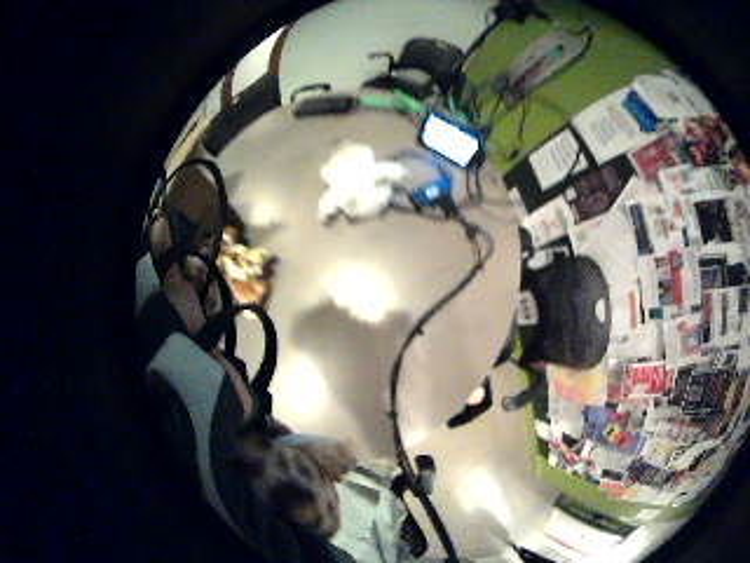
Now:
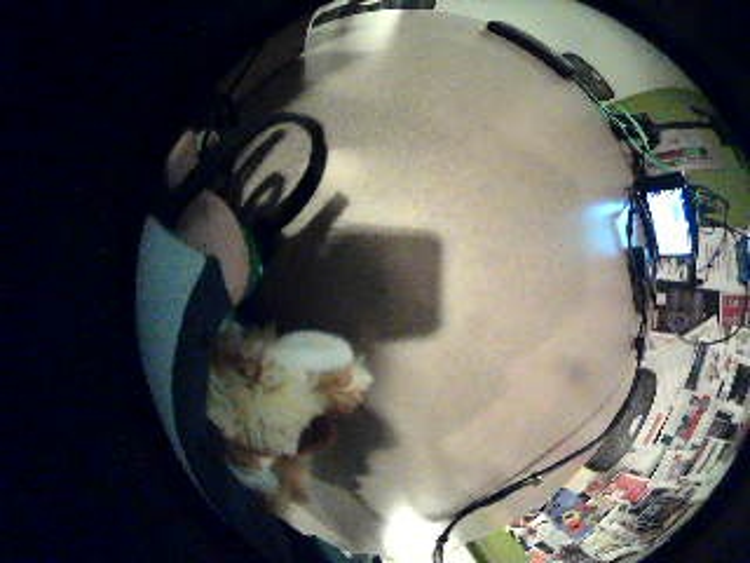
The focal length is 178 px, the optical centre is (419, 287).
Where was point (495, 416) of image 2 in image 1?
[299, 259]
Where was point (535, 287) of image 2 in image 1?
[297, 220]
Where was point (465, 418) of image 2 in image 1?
[288, 260]
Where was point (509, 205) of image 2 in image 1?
[286, 206]
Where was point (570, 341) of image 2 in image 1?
[324, 229]
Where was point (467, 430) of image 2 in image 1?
[291, 265]
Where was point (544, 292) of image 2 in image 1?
[302, 220]
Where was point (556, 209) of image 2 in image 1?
[305, 194]
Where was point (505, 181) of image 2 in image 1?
[284, 201]
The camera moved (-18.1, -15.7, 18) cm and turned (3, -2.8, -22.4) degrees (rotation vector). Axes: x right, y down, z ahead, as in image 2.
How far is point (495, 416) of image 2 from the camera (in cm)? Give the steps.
Match in image 1: (299, 259)
Lens distortion: too large to triangulate
Estimated depth ≈ 6.8 cm
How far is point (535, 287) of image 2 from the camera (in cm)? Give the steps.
Match in image 1: (297, 220)
Lens distortion: too large to triangulate
Estimated depth ≈ 7.0 cm
